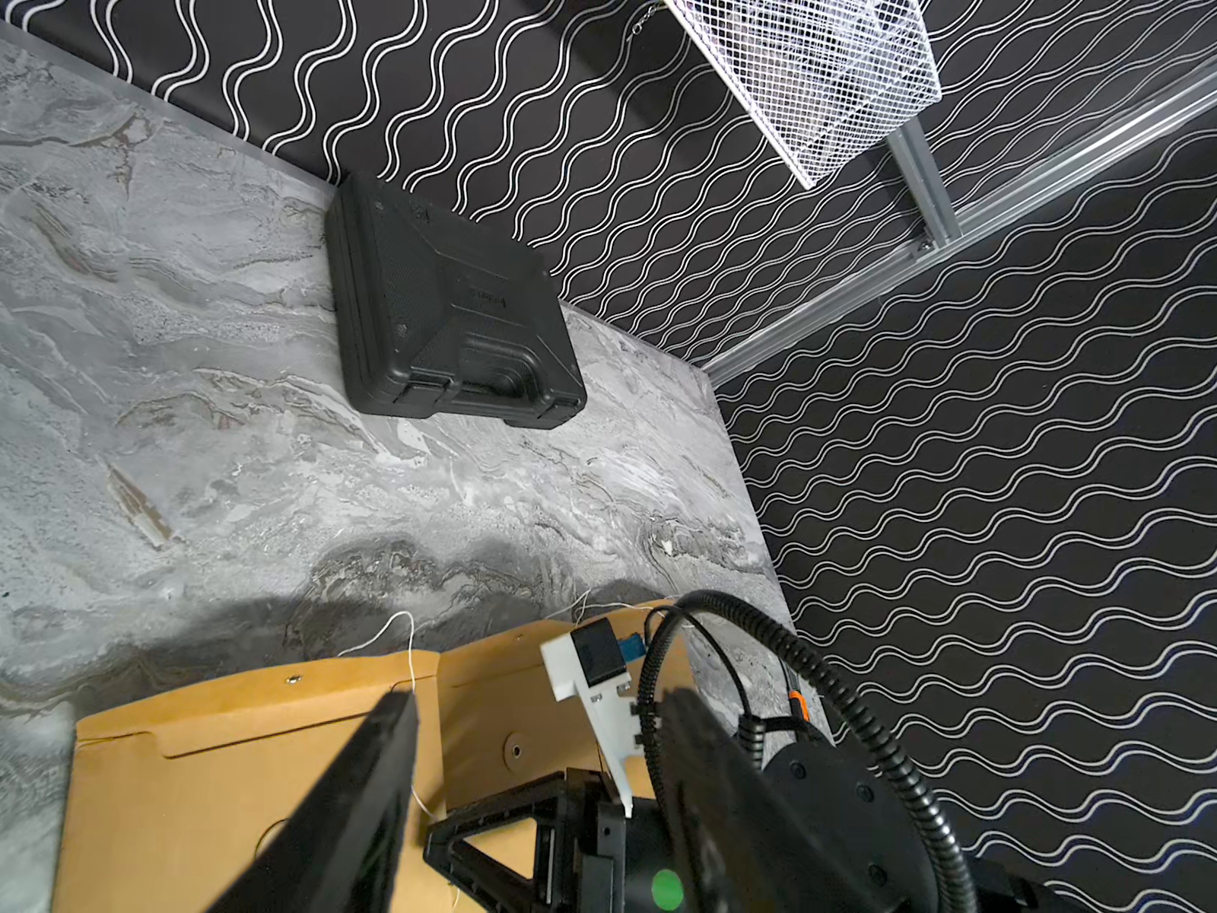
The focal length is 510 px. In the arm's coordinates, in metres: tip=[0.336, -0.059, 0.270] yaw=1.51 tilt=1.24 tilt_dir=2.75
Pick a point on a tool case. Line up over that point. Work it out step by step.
Tool case: pixel (452, 325)
Going straight down, the gripper lands at: (186, 794)
Error right in the picture ≈ 0.065 m
Error up in the picture ≈ 0.298 m
Picture right, in the arm's axes = (cos(yaw), sin(yaw)) = (cos(1.51), sin(1.51)) = (0.061, 0.998)
Picture up, in the arm's axes = (-sin(yaw), cos(yaw)) = (-0.998, 0.061)
Move = error right * picture right + error up * picture up = 0.065 * (0.061, 0.998) + 0.298 * (-0.998, 0.061) = (-0.293, 0.083) m
New position = tip + move = (0.336, -0.059) + (-0.293, 0.083) = (0.043, 0.024) m
Distance to move = sqrt((-0.293)^2 + 0.083^2) = 0.305 m
Lined up to begin with (within 0.02 m)? 0.305 >= 0.02, so no
